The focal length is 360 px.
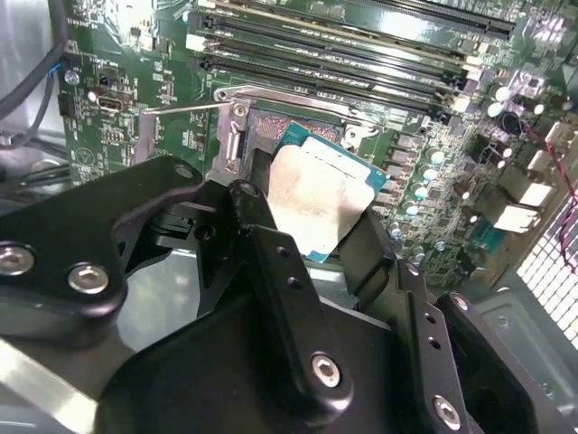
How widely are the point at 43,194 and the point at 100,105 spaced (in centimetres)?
11.2

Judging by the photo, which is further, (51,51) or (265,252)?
(51,51)

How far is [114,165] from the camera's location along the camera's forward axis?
240 millimetres

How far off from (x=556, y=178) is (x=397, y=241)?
105 millimetres

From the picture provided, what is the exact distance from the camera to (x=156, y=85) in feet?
0.69

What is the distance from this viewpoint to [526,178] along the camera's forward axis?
0.719ft

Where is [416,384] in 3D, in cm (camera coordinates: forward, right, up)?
(7.3, 2.7, -3.5)

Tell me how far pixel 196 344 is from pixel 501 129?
0.764 ft

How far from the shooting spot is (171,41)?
0.650 feet

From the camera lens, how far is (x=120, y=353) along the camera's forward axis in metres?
0.06

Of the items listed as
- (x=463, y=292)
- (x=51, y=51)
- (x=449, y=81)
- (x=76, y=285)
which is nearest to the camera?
(x=76, y=285)

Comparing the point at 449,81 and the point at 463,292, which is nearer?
the point at 449,81

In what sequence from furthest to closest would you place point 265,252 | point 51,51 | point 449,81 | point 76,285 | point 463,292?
point 463,292 → point 449,81 → point 51,51 → point 265,252 → point 76,285

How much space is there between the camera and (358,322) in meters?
0.09

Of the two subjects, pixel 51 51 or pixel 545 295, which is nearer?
pixel 51 51

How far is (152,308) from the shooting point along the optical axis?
0.786ft

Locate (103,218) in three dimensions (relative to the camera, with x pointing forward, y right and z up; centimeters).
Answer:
(7.7, -4.0, -0.1)

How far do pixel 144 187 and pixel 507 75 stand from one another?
0.21 m

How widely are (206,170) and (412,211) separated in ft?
0.47

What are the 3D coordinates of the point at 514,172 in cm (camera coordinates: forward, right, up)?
(23.0, 14.7, 2.7)

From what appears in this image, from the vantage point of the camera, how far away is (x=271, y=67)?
204mm

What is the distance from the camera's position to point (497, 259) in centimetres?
25.7

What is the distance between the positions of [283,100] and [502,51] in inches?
5.02
